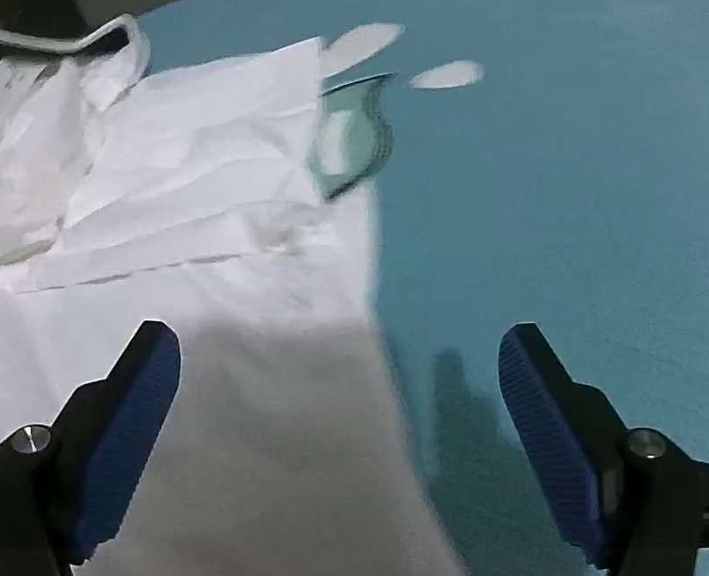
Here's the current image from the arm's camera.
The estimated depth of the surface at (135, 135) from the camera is 28.8 cm.
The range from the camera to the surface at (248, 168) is 24.4 cm.
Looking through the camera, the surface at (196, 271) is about 21.5 cm away.
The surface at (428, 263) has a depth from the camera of 19.2 cm.
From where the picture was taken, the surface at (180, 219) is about 23.6 cm away.
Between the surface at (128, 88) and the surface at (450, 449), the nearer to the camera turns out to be the surface at (450, 449).
